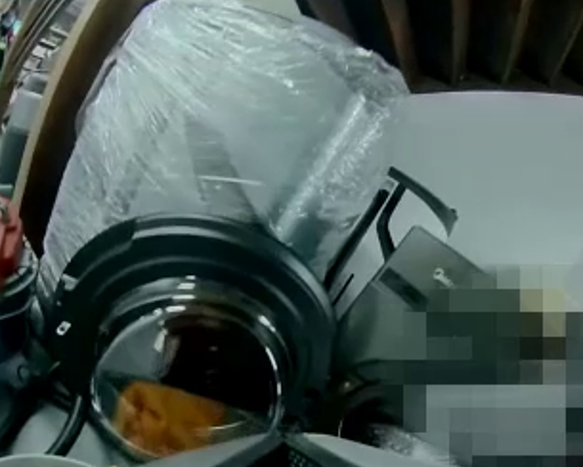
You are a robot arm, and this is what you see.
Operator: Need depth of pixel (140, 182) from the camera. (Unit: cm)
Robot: 50.4 centimetres
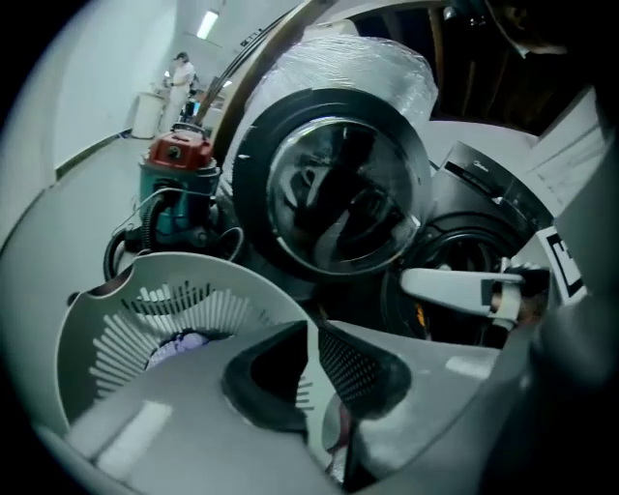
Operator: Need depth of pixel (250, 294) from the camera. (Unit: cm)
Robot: 25.9 centimetres
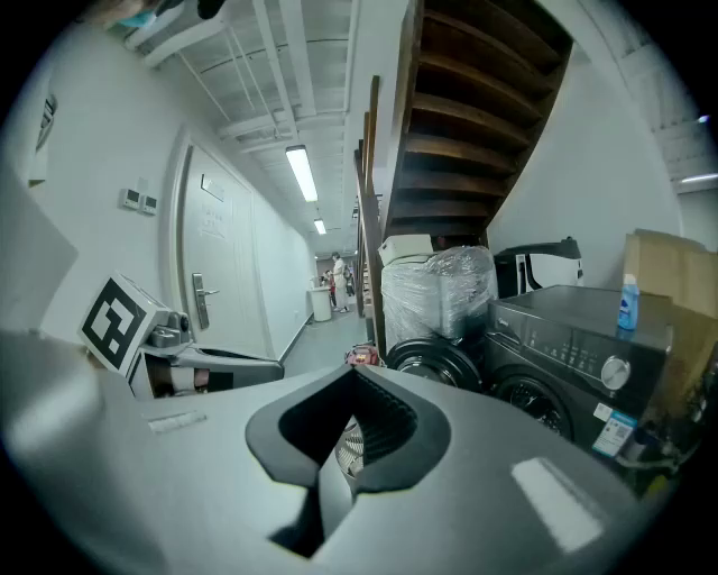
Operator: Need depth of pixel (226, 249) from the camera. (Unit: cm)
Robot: 110.8 centimetres
